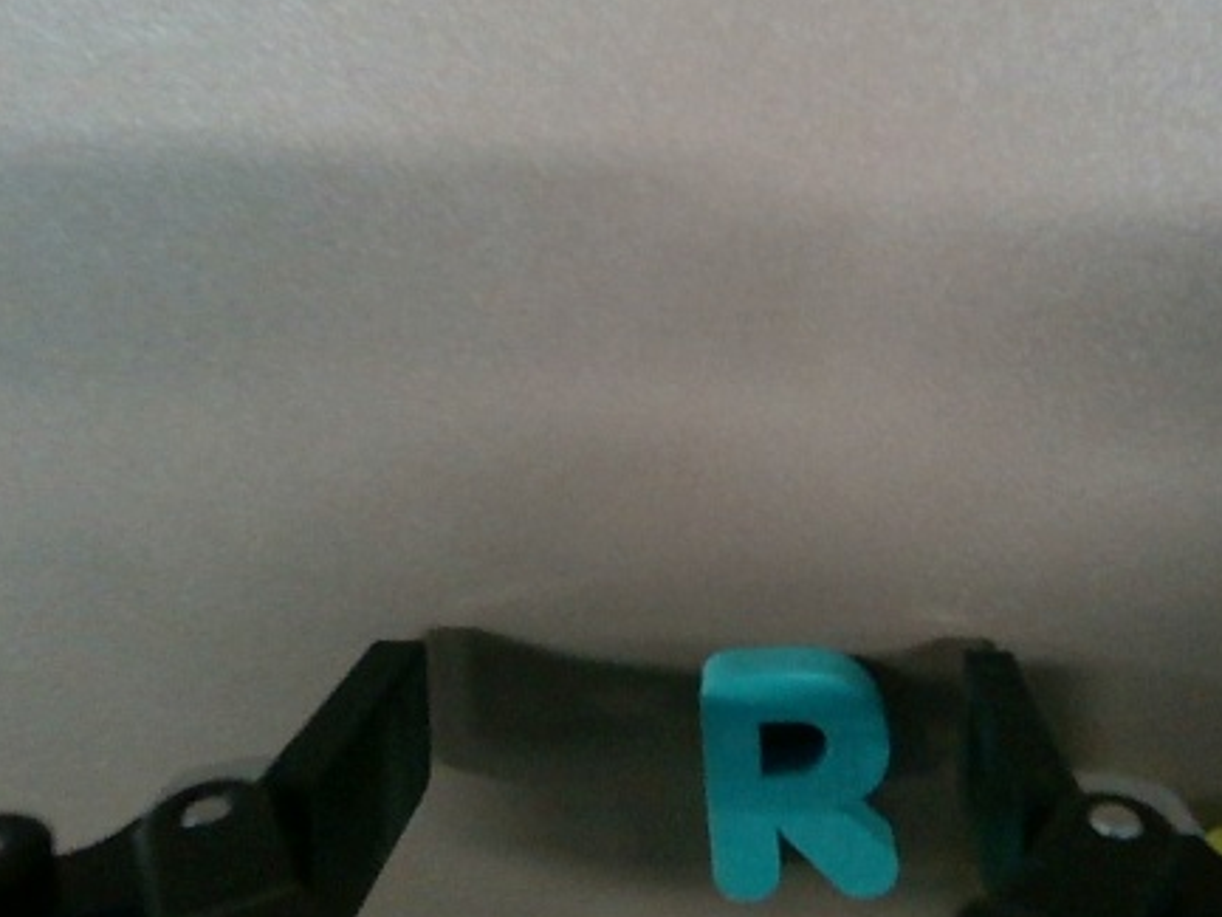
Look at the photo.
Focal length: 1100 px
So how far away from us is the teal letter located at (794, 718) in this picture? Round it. Roughly 0.14 m from the viewpoint.
